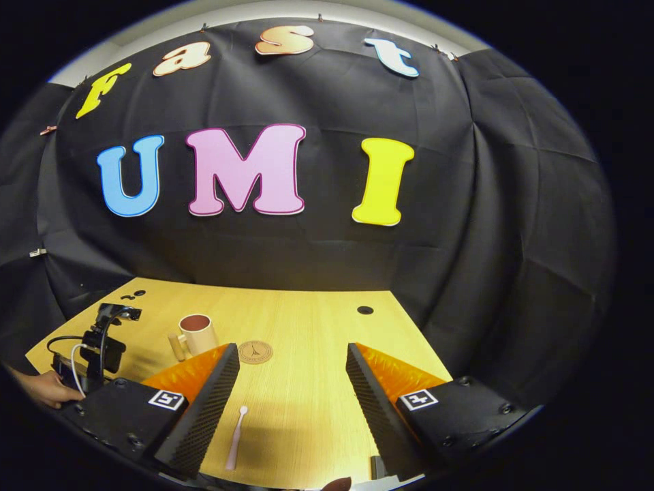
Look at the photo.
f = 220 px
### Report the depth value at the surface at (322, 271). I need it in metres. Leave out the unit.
0.765

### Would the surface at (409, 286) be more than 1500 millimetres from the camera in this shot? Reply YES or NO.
NO

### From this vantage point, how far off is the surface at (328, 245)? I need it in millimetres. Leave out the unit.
727

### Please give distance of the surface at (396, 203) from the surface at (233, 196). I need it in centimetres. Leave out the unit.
52.5

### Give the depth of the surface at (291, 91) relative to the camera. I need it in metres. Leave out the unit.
0.505

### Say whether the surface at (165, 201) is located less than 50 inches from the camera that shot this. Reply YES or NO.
YES

